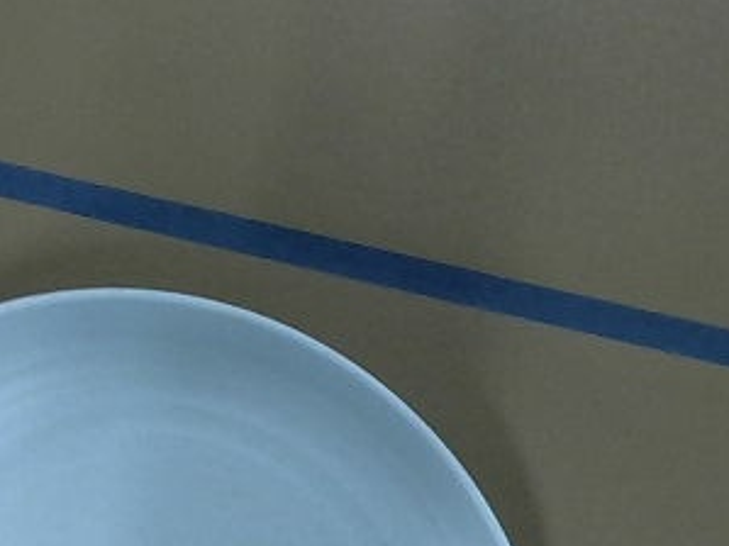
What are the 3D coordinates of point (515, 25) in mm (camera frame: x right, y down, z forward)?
(42, -68, 312)

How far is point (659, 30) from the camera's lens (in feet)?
1.010

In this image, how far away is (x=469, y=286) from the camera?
0.311m

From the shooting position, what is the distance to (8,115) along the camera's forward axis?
325 millimetres

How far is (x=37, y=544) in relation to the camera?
1.028ft

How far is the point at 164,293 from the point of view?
294mm

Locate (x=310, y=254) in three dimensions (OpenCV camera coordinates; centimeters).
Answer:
(-1.5, -0.5, 31.6)

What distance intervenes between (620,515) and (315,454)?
3.34 inches

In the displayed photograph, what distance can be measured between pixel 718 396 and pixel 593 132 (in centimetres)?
7.9

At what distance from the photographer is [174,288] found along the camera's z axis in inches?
12.57

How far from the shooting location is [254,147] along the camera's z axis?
1.043 feet

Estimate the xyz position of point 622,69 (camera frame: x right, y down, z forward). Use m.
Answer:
(0.071, -0.056, 0.309)

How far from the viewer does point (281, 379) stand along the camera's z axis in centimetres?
29.8

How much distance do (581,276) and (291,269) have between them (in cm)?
8.0

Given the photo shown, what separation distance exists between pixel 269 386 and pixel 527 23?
122mm

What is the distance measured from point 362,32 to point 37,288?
11.7 cm

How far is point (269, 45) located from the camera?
31.8cm

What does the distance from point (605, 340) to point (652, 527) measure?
0.173ft
